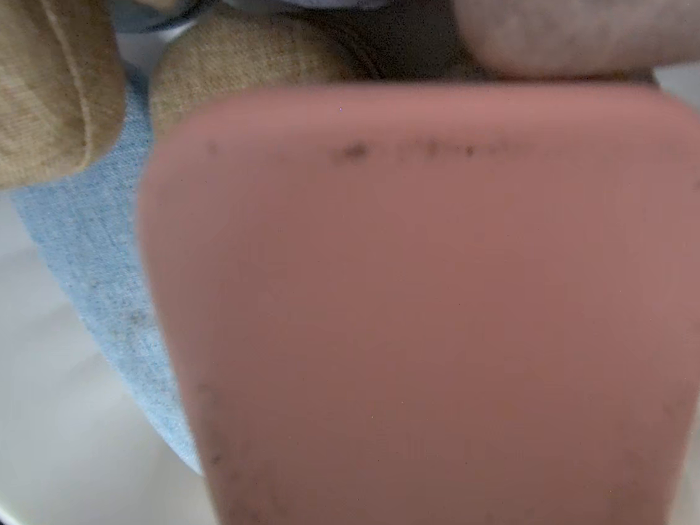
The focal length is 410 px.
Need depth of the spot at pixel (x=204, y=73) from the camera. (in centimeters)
9.7 cm

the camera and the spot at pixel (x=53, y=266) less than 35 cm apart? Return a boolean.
true

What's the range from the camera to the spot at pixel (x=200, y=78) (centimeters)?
9.7 cm

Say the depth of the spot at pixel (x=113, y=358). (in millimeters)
170 mm

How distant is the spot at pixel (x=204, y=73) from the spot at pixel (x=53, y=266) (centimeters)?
9.7 cm

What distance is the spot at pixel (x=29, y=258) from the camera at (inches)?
7.0 in

